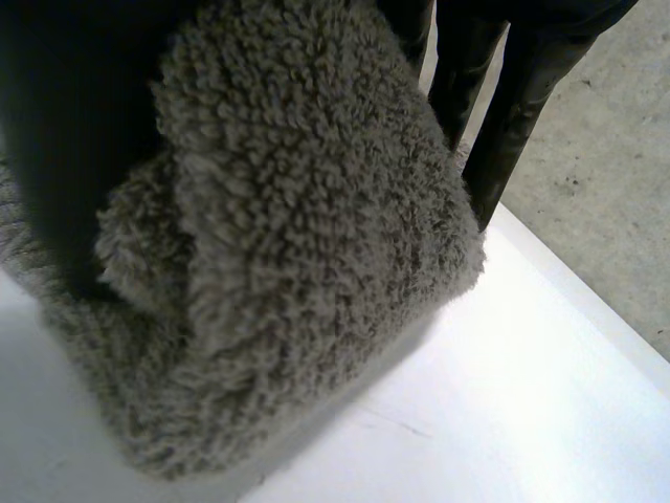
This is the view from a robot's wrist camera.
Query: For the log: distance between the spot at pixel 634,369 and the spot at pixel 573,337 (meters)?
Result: Around 0.100 m
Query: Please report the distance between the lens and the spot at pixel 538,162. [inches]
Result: Around 20.7 in
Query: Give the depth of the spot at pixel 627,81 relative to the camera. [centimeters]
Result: Around 46.5 cm
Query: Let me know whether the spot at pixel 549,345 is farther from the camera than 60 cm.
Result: No
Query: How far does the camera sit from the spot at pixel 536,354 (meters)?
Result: Around 0.228 m
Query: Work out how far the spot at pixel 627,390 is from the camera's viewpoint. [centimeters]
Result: Around 28.5 cm
